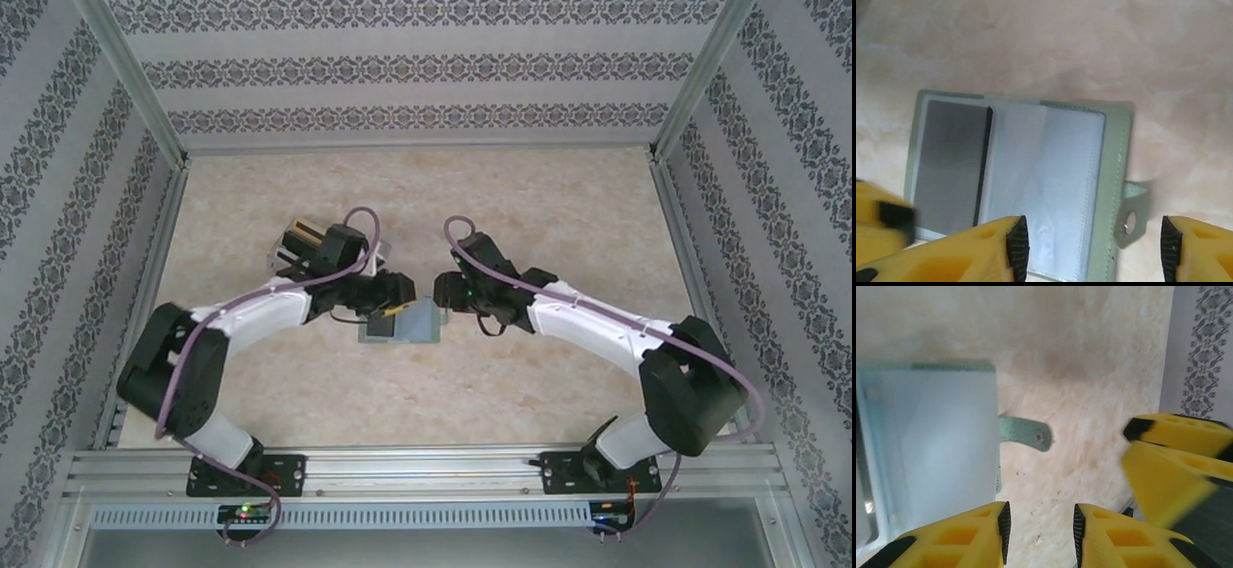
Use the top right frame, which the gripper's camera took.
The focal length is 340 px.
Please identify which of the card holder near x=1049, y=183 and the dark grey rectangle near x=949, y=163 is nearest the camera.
Should be the card holder.
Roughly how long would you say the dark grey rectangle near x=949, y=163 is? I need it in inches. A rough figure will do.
About 3 inches.
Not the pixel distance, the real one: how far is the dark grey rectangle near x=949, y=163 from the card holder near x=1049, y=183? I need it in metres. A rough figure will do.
About 0.08 metres.
